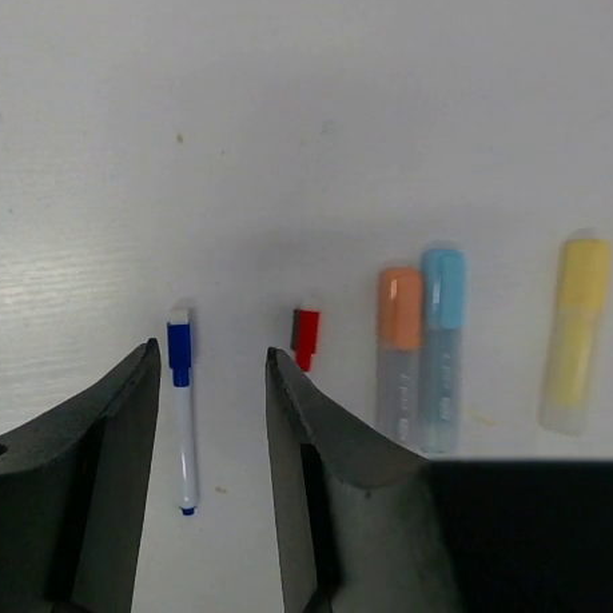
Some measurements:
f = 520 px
If the camera rolled a half turn around its lens axis, which side of the image would the thin white blue-capped pen at (180, 420) be on, right or left?
(A) right (B) left
A
To tow the yellow pen at (577, 337) farther from the red-capped pen at (303, 337), which way should the robot drag it, right or left?
(A) right (B) left
A
Which way, right or left, would the yellow pen at (577, 337) travel in the picture if someone kicked it straight away from the orange-capped pen at (397, 353)?
(A) left (B) right
B
Counting items across the picture from one side, which side, left or right, should you count from for the light-blue-capped pen at (440, 353) to be counted before the red-capped pen at (303, 337)?
(A) right (B) left
A
Cropping steadily from the left border, which object starts losing pixels first: the orange-capped pen at (397, 353) or the thin white blue-capped pen at (180, 420)?
(A) the thin white blue-capped pen (B) the orange-capped pen
A
